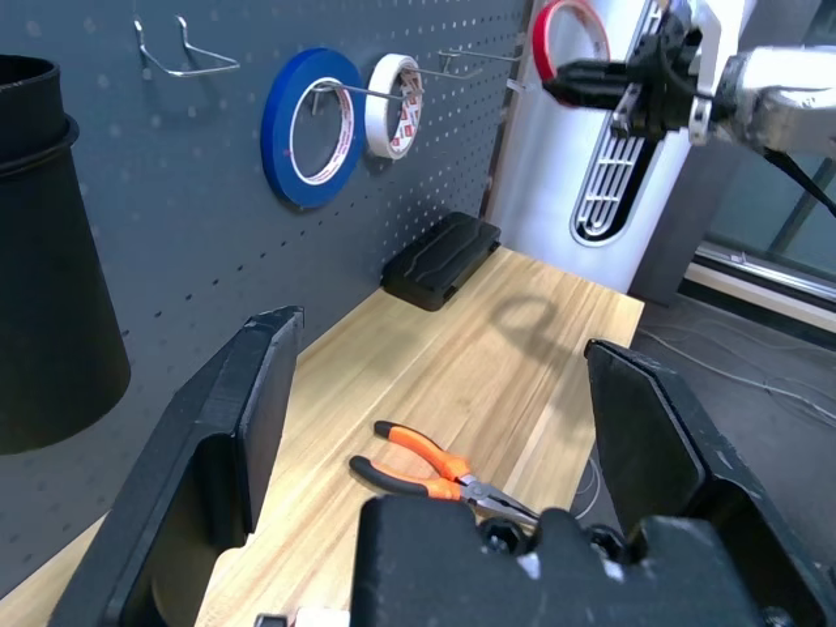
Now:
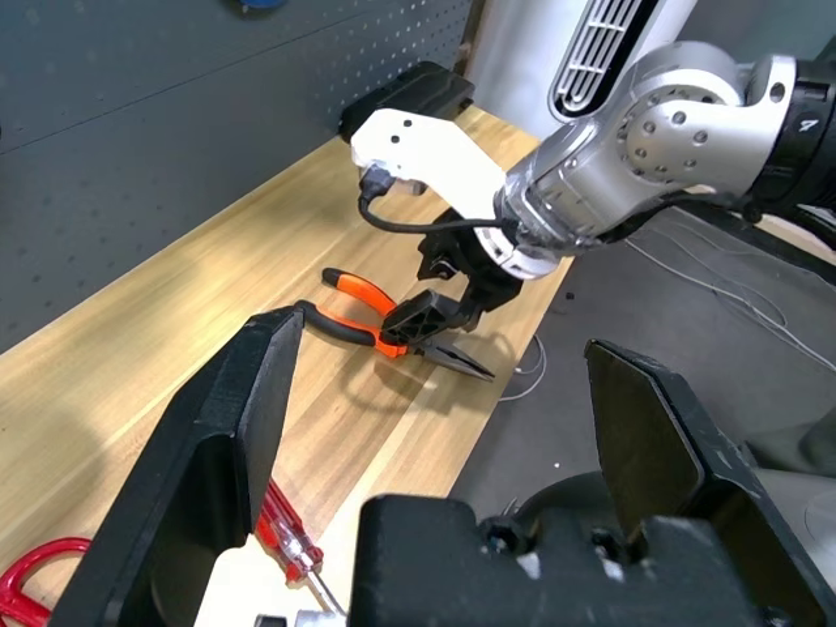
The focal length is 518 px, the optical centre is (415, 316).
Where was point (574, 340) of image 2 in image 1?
hidden
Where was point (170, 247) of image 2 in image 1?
hidden
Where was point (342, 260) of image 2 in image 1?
[392, 412]
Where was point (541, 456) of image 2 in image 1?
hidden
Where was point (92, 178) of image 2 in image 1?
[175, 365]
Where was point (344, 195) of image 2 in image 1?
[388, 346]
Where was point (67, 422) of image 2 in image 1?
hidden
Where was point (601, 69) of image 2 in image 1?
[616, 198]
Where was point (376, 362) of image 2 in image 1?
hidden
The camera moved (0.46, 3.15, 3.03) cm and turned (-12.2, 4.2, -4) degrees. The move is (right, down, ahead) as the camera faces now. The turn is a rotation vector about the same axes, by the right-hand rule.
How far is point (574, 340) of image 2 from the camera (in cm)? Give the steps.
Same point in image 1: hidden, so can't triangulate
Depth by eye ≈ 128.0 cm
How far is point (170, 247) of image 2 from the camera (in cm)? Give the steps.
Same point in image 1: hidden, so can't triangulate
Depth by eye ≈ 44.2 cm
